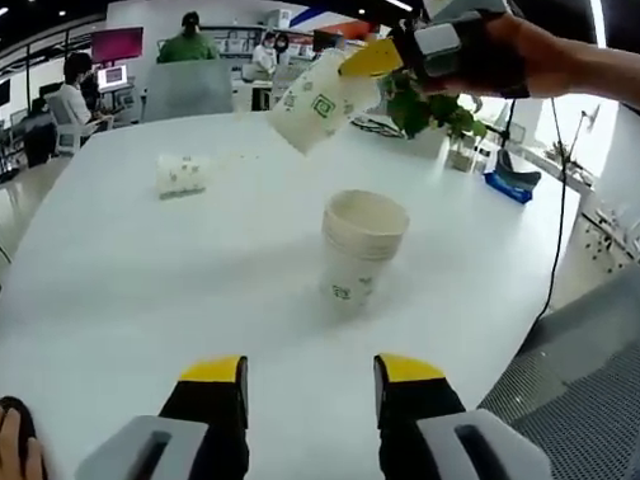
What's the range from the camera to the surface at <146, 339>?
200 millimetres
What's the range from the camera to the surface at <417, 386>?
81 millimetres
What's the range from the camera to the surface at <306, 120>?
199 millimetres
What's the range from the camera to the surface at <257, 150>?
632 millimetres
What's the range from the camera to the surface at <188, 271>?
280 millimetres
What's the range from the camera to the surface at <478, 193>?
622 millimetres
